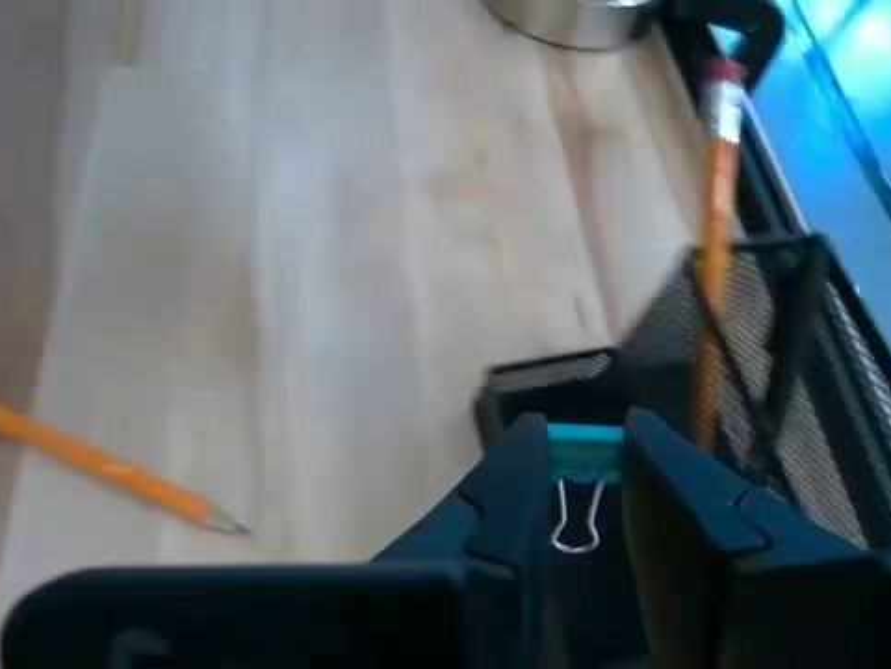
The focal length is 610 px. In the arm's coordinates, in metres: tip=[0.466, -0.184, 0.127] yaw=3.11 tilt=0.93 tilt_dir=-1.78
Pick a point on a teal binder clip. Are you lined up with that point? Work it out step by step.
Teal binder clip: pixel (585, 441)
Spot straight below the gripper: (588, 439)
Error right in the picture ≈ -0.003 m
Error up in the picture ≈ -0.004 m
Picture right, in the arm's axes = (cos(yaw), sin(yaw)) = (cos(3.11), sin(3.11)) = (-1.000, 0.032)
Picture up, in the arm's axes = (-sin(yaw), cos(yaw)) = (-0.032, -1.000)
Move = error right * picture right + error up * picture up = -0.003 * (-1.000, 0.032) + (-0.004) * (-0.032, -1.000) = (0.003, 0.004) m
Goal = tip + move = (0.466, -0.184) + (0.003, 0.004) = (0.469, -0.180) m
Distance to move = sqrt(0.003^2 + 0.004^2) = 0.005 m
Lined up (within 0.02 m)? 0.005 < 0.02, so yes
